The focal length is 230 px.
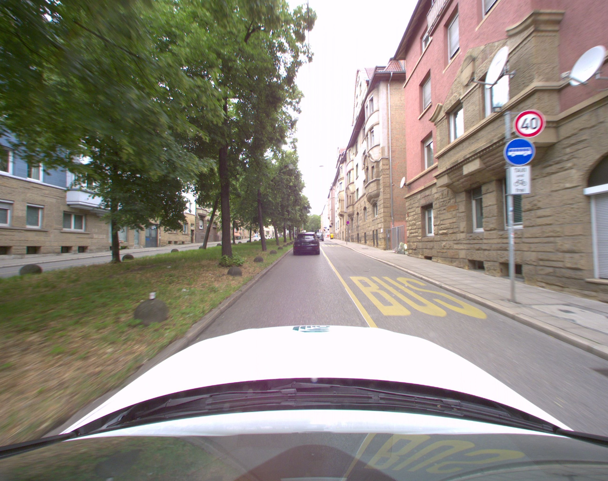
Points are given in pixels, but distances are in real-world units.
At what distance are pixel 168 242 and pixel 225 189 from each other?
2548 cm

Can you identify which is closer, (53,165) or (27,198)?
(53,165)

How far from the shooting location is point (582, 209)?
5.36 metres

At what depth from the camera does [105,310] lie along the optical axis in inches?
157

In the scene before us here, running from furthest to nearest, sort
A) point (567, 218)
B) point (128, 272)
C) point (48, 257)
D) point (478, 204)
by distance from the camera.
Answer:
point (48, 257) > point (478, 204) > point (128, 272) > point (567, 218)

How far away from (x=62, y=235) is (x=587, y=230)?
27.5 metres

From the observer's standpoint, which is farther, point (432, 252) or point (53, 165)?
point (432, 252)

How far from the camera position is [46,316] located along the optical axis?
3664 mm

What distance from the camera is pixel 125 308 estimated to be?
428cm

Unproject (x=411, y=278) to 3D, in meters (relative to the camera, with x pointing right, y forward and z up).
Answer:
(3.68, 8.10, -1.38)

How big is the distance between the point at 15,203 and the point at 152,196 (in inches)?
601

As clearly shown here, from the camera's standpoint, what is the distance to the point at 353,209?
108ft

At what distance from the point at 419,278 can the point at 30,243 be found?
23407mm

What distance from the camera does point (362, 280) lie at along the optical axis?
7.70 m

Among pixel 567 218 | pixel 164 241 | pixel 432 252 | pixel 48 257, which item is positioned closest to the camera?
pixel 567 218

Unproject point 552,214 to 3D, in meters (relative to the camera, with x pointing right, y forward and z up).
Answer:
(6.44, 6.00, 0.65)

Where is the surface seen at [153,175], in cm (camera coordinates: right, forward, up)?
(-276, 405, 112)

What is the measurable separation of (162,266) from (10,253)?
14.0 m

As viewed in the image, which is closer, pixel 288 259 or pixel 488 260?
pixel 488 260

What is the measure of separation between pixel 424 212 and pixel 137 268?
14.1m

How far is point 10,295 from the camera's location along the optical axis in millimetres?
4881

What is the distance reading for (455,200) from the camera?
391 inches

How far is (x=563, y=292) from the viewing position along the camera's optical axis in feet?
18.5
